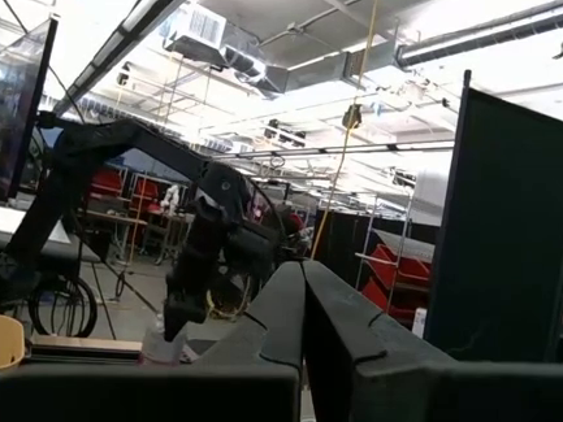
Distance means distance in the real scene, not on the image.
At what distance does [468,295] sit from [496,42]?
2100 mm

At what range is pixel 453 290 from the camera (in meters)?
1.377

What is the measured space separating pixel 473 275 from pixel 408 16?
2.469 meters

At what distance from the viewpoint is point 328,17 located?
3.421m

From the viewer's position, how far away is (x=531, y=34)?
8.642 ft

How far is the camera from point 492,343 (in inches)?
57.37

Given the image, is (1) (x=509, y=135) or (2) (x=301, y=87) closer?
(1) (x=509, y=135)

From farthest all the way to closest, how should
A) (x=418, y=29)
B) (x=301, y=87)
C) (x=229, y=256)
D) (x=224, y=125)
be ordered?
(x=224, y=125), (x=301, y=87), (x=418, y=29), (x=229, y=256)

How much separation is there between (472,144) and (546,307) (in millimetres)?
688

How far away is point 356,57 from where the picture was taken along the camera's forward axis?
374.5 cm

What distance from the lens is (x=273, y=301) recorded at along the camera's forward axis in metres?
0.079

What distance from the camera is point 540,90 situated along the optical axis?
3498 mm

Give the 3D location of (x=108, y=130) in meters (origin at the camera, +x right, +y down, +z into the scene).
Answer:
(-0.270, -0.126, 0.640)

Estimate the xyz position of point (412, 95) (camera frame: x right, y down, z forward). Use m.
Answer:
(1.218, -1.080, 3.993)

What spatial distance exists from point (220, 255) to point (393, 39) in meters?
3.350

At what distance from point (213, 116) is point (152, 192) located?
128.4 cm

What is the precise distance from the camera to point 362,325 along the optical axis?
7.1cm

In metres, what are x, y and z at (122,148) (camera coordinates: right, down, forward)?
(-0.252, -0.099, 0.652)

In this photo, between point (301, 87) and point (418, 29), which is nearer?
point (418, 29)

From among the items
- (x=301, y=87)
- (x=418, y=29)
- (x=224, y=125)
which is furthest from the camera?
(x=224, y=125)

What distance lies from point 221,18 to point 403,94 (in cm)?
178.5

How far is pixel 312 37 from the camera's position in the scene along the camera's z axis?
3.721 meters

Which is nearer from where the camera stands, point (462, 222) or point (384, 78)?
point (462, 222)
